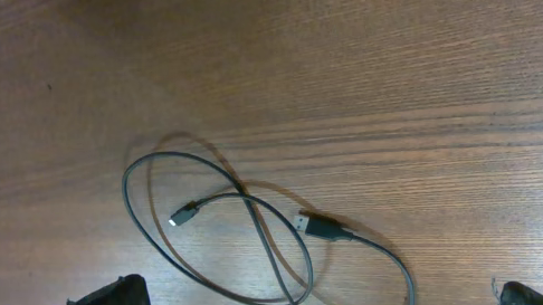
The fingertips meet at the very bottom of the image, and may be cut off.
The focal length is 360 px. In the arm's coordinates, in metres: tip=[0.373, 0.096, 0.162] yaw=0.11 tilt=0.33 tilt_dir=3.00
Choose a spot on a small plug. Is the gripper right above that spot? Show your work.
Small plug: pixel (187, 211)
Going straight down, the gripper lands at: (406, 134)
Offset right in the picture ≈ -0.191 m
Offset up in the picture ≈ -0.089 m
Picture right, in the arm's axes = (cos(yaw), sin(yaw)) = (cos(0.11), sin(0.11)) = (0.994, 0.110)
Picture up, in the arm's axes = (-sin(yaw), cos(yaw)) = (-0.110, 0.994)
Move = offset right × picture right + offset up × picture up = -0.191 × (0.994, 0.110) + (-0.089) × (-0.110, 0.994) = (-0.180, -0.109) m
New position = tip + move = (0.373, 0.096) + (-0.180, -0.109) = (0.193, -0.013) m
Distance to move = √((-0.180)² + (-0.109)²) = 0.210 m
Lined up (within 0.02 m)? 0.210 ≥ 0.02, so no
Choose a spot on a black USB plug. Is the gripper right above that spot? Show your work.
Black USB plug: pixel (321, 227)
Going straight down, the gripper lands at: (406, 134)
Offset right in the picture ≈ -0.060 m
Offset up in the picture ≈ -0.079 m
Picture right, in the arm's axes = (cos(yaw), sin(yaw)) = (cos(0.11), sin(0.11)) = (0.994, 0.110)
Picture up, in the arm's axes = (-sin(yaw), cos(yaw)) = (-0.110, 0.994)
Move = offset right × picture right + offset up × picture up = -0.060 × (0.994, 0.110) + (-0.079) × (-0.110, 0.994) = (-0.051, -0.085) m
New position = tip + move = (0.373, 0.096) + (-0.051, -0.085) = (0.322, 0.011) m
Distance to move = √((-0.051)² + (-0.085)²) = 0.099 m
Lined up (within 0.02 m)? 0.099 ≥ 0.02, so no
